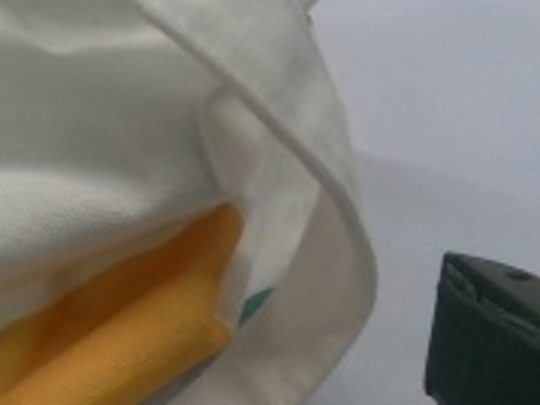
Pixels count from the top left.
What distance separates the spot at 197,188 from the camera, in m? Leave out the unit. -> 0.15
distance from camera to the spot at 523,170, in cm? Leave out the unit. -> 23
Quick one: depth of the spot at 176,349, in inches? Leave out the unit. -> 6
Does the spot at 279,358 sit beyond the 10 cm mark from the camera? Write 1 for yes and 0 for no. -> 1
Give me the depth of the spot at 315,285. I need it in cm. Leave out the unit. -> 15
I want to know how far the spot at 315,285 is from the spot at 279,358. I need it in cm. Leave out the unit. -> 2
